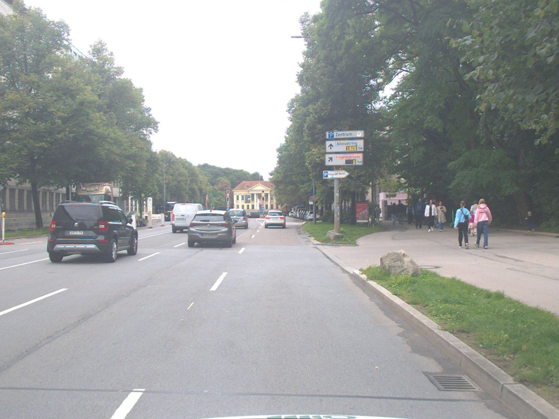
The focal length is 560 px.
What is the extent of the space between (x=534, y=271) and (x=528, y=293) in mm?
3481

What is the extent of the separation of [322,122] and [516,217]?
1311cm

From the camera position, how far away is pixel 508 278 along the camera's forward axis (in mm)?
11678

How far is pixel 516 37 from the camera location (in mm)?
4645

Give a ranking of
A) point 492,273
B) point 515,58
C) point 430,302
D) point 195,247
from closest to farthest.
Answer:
point 515,58 → point 430,302 → point 492,273 → point 195,247

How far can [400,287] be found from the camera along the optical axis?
9974mm

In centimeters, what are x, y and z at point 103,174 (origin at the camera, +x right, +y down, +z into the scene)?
(-1540, -295, 4956)

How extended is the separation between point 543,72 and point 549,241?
19872mm

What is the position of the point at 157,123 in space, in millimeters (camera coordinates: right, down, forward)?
(-14365, -9652, 66291)

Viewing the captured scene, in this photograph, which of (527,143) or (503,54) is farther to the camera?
(527,143)

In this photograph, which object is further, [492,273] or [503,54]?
[492,273]

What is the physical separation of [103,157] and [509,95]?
45.9 m

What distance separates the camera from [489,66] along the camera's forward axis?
16.8 ft

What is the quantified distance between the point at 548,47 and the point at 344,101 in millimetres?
32457

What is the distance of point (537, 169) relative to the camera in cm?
2593

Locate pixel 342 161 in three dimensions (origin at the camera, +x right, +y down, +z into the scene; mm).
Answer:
(2884, -2092, 25676)

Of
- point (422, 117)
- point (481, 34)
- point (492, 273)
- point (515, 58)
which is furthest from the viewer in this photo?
point (422, 117)

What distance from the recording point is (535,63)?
518 cm

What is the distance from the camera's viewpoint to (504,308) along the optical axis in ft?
25.3

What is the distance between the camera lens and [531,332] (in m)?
6.27

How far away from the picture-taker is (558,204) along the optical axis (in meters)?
26.2

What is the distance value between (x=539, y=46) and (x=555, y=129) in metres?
0.76

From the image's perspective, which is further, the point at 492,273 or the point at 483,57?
the point at 492,273
